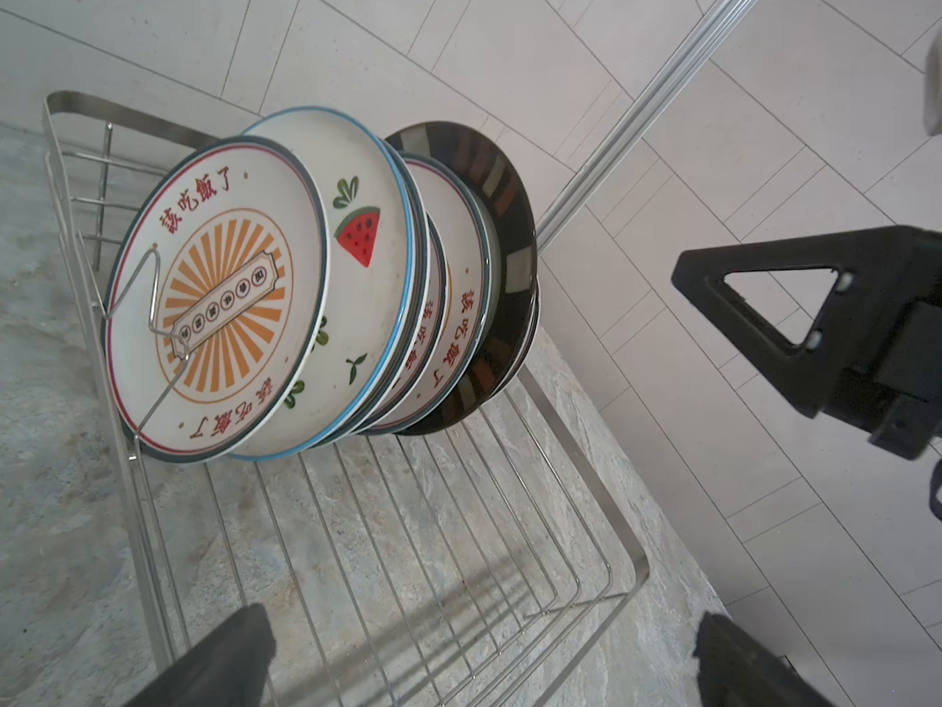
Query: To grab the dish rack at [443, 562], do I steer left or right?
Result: left
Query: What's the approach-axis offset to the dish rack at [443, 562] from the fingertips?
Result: about 20.8cm
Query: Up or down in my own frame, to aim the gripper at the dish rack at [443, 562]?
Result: down
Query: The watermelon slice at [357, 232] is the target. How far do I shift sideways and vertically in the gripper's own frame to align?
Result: left 7.1cm and up 3.5cm
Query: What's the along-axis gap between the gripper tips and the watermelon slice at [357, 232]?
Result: about 21.6cm
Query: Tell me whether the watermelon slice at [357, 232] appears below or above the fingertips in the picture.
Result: above
